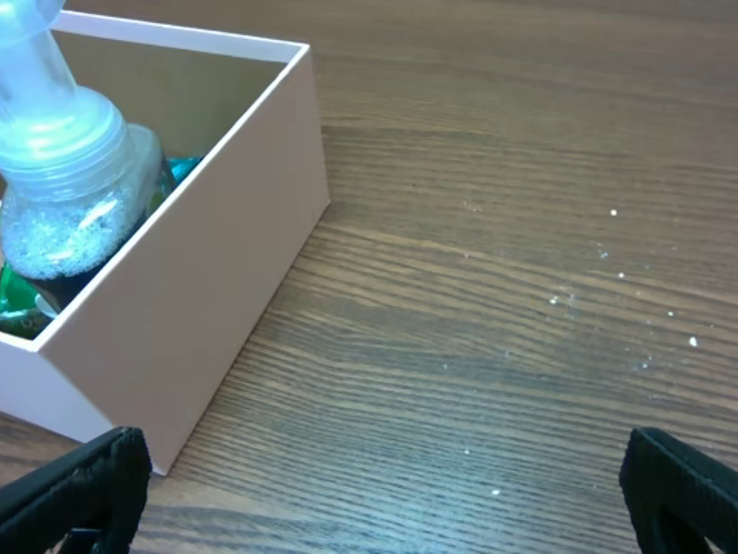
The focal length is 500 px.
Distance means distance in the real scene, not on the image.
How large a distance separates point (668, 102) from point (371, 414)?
0.355 meters

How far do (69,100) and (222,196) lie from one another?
0.204 feet

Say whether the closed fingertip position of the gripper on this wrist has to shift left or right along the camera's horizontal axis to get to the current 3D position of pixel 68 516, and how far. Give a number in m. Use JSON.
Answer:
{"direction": "left", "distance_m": 0.046}

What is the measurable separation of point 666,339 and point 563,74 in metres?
0.271

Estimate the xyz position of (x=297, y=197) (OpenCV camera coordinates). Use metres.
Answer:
(-0.039, -0.044, 0.276)

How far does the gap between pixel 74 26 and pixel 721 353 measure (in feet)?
1.297

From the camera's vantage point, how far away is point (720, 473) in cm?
7.1

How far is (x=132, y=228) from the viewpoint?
180 mm

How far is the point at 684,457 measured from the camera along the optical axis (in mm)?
77

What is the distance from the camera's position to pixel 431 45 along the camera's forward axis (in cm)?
46.9

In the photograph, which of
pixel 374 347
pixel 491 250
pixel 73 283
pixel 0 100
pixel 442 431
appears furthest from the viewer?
pixel 491 250

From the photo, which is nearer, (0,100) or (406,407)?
(0,100)

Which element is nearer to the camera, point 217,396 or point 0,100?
point 0,100

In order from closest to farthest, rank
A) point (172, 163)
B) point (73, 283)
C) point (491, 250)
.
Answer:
point (73, 283), point (491, 250), point (172, 163)

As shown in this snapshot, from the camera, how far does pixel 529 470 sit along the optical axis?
21.2 centimetres

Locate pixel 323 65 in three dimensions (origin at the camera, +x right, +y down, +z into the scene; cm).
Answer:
(-4.1, -19.0, 44.8)

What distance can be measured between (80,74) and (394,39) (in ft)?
0.926

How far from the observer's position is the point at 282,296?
0.915 ft

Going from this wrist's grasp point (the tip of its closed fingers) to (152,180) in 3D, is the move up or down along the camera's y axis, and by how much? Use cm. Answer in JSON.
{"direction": "up", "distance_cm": 7.1}

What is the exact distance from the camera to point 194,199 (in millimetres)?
188

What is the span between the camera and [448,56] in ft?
1.485

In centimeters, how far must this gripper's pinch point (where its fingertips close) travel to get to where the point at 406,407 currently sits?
14.2

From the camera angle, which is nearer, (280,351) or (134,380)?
(134,380)

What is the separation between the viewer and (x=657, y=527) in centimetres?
8.3

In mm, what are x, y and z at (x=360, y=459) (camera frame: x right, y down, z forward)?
(-4, 80, 218)

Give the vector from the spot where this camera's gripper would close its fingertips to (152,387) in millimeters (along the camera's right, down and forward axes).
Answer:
(-84, 8, 97)
